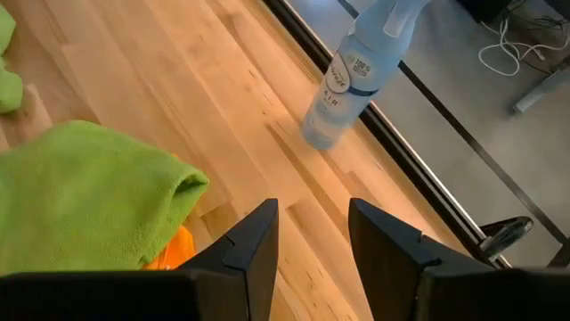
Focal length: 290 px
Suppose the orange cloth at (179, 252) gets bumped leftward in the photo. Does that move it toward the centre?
No
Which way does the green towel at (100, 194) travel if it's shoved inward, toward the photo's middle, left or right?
Right
